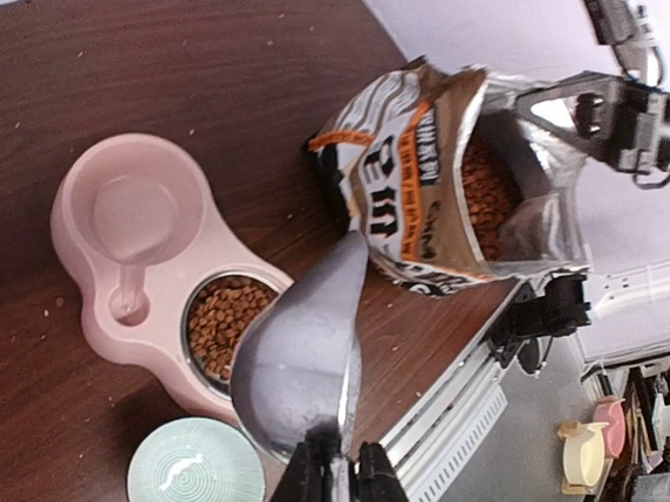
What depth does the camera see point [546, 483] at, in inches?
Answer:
21.7 in.
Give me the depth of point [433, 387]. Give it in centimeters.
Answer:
48.7 cm.
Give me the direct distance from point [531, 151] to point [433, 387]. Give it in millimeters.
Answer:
331 mm.
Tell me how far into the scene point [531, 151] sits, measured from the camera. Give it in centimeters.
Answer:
28.7 cm.
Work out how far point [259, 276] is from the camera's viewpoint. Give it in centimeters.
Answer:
36.0 cm.
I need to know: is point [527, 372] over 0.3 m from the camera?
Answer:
Yes.
